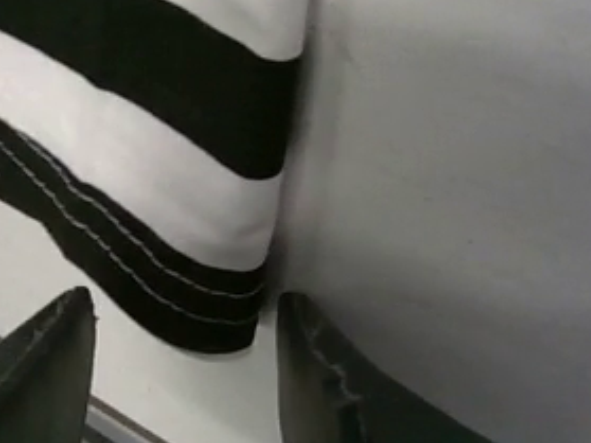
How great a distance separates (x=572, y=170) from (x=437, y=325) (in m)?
0.04

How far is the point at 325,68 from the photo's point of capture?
12.1 cm

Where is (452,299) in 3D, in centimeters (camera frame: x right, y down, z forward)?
(2.4, 1.2, 12.9)

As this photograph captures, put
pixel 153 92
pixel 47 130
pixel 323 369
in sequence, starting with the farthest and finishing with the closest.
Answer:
pixel 47 130, pixel 153 92, pixel 323 369

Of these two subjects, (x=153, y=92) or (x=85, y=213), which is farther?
(x=85, y=213)

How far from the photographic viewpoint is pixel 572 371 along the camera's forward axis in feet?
0.41

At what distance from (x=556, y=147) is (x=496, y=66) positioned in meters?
0.01

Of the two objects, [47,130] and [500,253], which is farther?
[47,130]

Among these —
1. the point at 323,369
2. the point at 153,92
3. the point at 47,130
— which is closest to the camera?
the point at 323,369

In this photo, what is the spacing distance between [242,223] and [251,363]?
42 millimetres

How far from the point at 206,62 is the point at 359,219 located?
0.03 meters

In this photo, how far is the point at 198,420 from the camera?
188 mm

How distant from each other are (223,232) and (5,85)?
0.06 metres

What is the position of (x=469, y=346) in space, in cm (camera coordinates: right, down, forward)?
(2.7, 1.9, 13.2)

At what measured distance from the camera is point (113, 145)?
144mm

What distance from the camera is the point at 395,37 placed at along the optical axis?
11.2cm

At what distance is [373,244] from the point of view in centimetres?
13.2

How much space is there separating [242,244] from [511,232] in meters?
0.04

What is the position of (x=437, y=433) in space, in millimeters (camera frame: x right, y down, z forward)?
(14, 22, 87)

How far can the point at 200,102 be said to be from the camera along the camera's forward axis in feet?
0.41

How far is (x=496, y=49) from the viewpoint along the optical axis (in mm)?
105

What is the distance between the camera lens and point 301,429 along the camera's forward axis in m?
0.11

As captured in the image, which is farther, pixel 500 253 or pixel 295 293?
pixel 295 293
